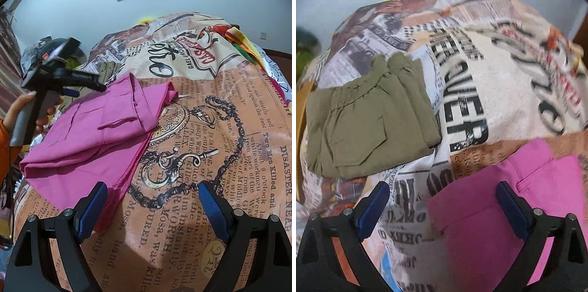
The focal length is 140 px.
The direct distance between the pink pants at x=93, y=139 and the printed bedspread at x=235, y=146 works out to 18.3 cm.
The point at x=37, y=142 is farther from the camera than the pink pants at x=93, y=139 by 35.8 cm.
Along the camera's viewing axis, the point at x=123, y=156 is 14.1 cm out.
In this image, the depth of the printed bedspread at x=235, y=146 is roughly 16.6 cm.
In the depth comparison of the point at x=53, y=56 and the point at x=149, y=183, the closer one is the point at x=149, y=183.
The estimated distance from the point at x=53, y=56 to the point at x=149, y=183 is 25.0 cm.
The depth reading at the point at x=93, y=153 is 14.4 cm.
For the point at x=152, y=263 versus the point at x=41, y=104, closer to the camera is the point at x=152, y=263.
